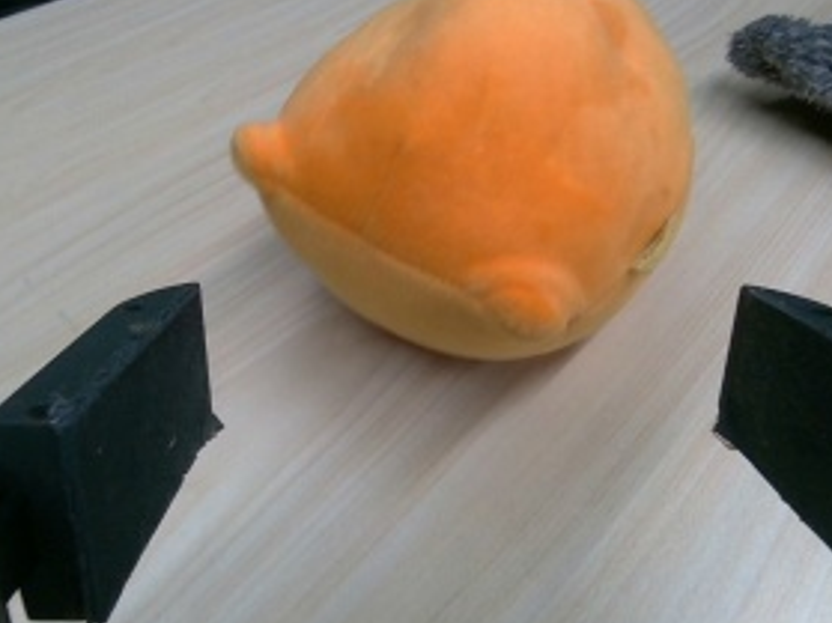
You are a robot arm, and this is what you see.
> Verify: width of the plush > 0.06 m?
yes
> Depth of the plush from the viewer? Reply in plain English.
From the lens, the plush is about 0.162 m away.
